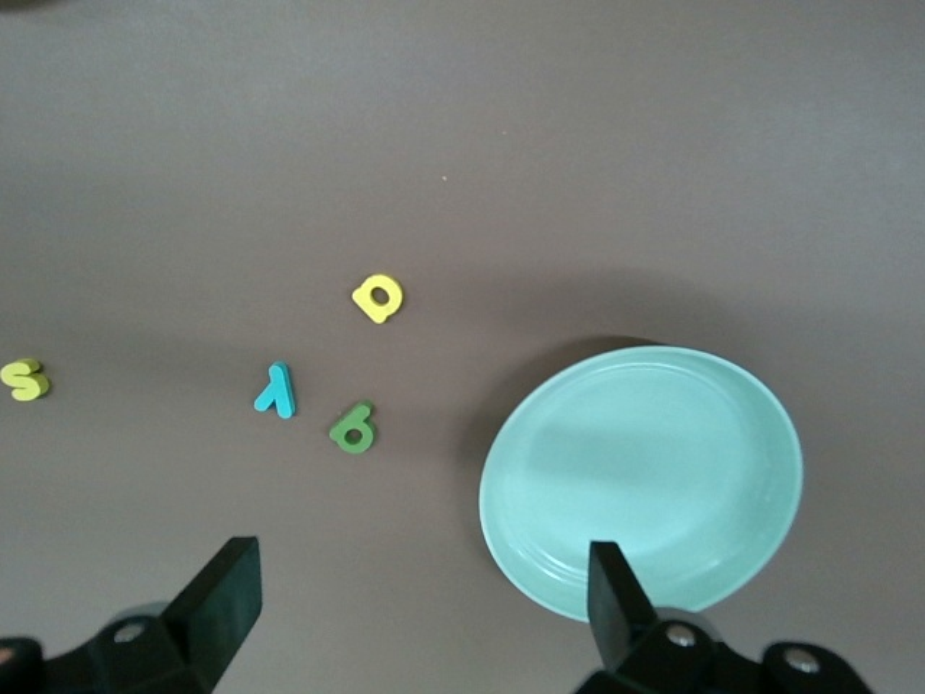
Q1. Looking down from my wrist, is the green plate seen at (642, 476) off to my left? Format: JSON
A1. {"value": false}

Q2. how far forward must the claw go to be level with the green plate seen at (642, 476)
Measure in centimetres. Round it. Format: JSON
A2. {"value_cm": 19}

